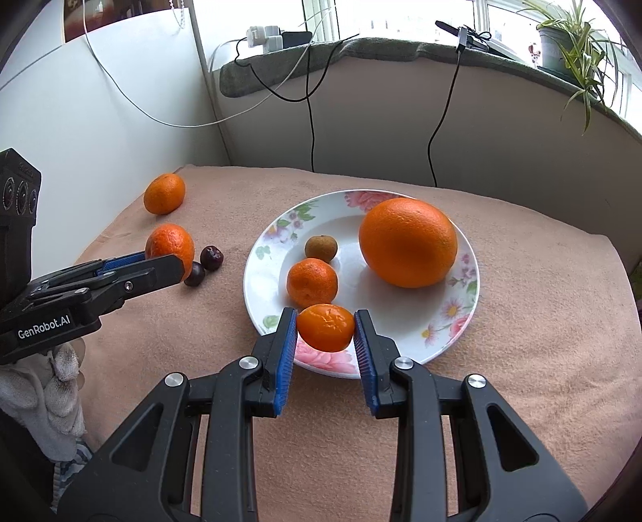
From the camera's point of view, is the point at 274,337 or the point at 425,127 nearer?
the point at 274,337

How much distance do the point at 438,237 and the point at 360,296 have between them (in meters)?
0.077

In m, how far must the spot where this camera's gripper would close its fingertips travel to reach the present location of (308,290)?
0.041

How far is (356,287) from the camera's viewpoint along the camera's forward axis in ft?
0.643

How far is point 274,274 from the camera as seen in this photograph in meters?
0.195

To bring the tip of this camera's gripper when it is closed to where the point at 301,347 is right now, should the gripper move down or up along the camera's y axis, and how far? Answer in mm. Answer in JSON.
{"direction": "down", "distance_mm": 21}

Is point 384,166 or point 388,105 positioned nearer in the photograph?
point 388,105

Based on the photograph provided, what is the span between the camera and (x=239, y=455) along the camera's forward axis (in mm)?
42

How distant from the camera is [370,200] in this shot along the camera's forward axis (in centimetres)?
23.6

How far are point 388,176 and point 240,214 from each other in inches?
11.26

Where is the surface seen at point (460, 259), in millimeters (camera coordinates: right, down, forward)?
(107, 4, 172)

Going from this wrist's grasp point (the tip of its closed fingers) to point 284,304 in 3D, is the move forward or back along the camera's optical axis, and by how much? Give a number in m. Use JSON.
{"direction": "forward", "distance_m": 0.049}

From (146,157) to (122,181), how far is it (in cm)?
7.0

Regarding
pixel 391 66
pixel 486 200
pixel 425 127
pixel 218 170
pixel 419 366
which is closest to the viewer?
pixel 419 366

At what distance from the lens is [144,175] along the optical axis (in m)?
0.382

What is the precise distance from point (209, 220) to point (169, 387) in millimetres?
273

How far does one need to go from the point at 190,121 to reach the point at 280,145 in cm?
22.5

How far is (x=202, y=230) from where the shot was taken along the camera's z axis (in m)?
0.288

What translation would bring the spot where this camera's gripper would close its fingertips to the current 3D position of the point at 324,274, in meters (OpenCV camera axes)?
(0.000, -0.023, 0.039)

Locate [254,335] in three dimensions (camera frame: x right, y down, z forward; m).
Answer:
(-0.053, 0.063, 0.181)

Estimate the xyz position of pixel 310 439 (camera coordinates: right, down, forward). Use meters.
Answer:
(-0.007, 0.113, 0.119)

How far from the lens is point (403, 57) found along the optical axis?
279 mm

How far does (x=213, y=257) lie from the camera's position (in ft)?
0.749

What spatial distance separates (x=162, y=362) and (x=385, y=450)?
7.24 inches

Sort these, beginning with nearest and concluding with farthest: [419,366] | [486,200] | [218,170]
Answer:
[419,366] < [486,200] < [218,170]

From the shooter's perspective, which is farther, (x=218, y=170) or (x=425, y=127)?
(x=218, y=170)

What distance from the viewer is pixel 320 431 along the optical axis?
12.2cm
